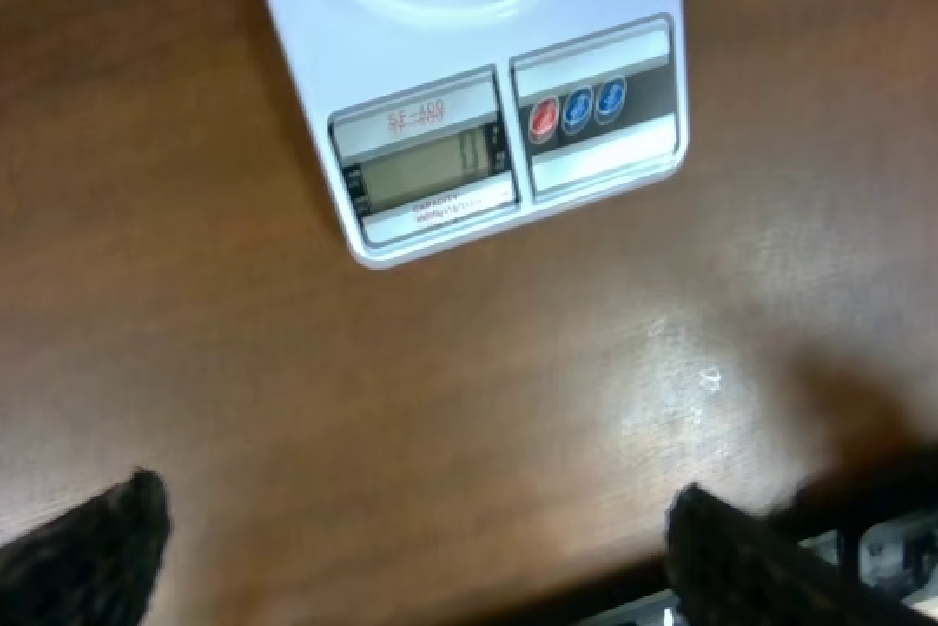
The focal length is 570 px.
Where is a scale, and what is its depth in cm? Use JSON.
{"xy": [494, 106], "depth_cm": 22.1}
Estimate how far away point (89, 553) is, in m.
0.073
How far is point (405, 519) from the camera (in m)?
0.292
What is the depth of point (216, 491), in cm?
27.2
